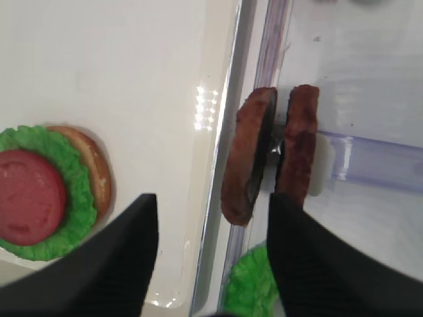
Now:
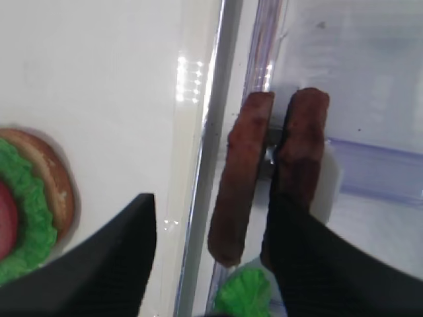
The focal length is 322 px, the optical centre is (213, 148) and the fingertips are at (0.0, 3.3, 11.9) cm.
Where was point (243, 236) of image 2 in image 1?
[252, 199]
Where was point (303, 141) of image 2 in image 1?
[301, 121]
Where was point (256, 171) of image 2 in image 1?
[258, 138]
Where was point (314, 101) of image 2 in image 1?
[307, 93]
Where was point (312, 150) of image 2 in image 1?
[308, 126]
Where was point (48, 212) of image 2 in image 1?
[90, 195]
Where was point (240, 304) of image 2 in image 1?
[251, 279]
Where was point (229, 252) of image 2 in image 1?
[237, 205]
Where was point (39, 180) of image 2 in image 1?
[85, 167]
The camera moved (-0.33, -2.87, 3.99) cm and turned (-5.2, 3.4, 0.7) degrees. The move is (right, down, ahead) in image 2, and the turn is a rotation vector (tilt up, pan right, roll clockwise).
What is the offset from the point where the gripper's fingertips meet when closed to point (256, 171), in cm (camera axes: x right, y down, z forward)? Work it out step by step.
Same point in image 1: (258, 138)
Lens distortion: small
Corrected for the turn = (258, 138) rotated by (5.2, -3.4, -0.7) degrees = (239, 108)
Shift in y = 108 − 171 = -63 px
Pixels from centre = 108 − 148 = -40 px
Depth = (focal length × move down − pixels from centre × move ahead) ÷ shift = (322 × (-2.87) − (-40) × 3.99) ÷ (-63) = (-924.14 − (-159.6)) ÷ (-63) = -764.54 ÷ (-63) = 12.1 cm
Right of the camera = (x − centre x) × depth ÷ focal length = (256 − 213) × 12.1 ÷ 322 = 1.6 cm
Down from the camera = (y − centre y) × depth ÷ focal length = (171 − 148) × 12.1 ÷ 322 = 0.9 cm
From the fingertips = (right, down, depth) − fingertips = (1.6, 0.9, 12.1) − (0.0, 3.3, 11.9) = (1.6, -2.4, 0.2) cm
Between the fingers? no
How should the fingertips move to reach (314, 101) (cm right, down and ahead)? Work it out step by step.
Same point in image 1: (307, 93)
Lens distortion: small
Corrected for the turn = (307, 93) rotated by (5.2, -3.4, -0.7) degrees = (287, 62)
Shift in y = 62 − 101 = -39 px
Pixels from centre = 62 − 148 = -86 px
Depth = (focal length × move down − pixels from centre × move ahead) ÷ shift = (322 × (-2.87) − (-86) × 3.99) ÷ (-39) = (-924.14 − (-343.14)) ÷ (-39) = -581 ÷ (-39) = 14.9 cm
Right of the camera = (x − centre x) × depth ÷ focal length = (314 − 213) × 14.9 ÷ 322 = 4.7 cm
Down from the camera = (y − centre y) × depth ÷ focal length = (101 − 148) × 14.9 ÷ 322 = -2.2 cm
From the fingertips = (right, down, depth) − fingertips = (4.7, -2.2, 14.9) − (0.0, 3.3, 11.9) = (4.7, -5.5, 3.0) cm
Between the fingers? no
